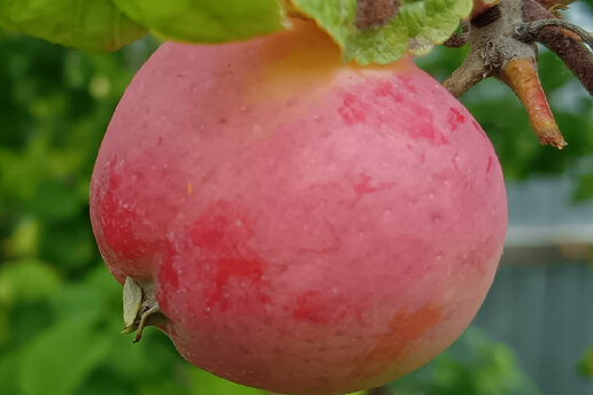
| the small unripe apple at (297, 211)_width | 5.0cm |
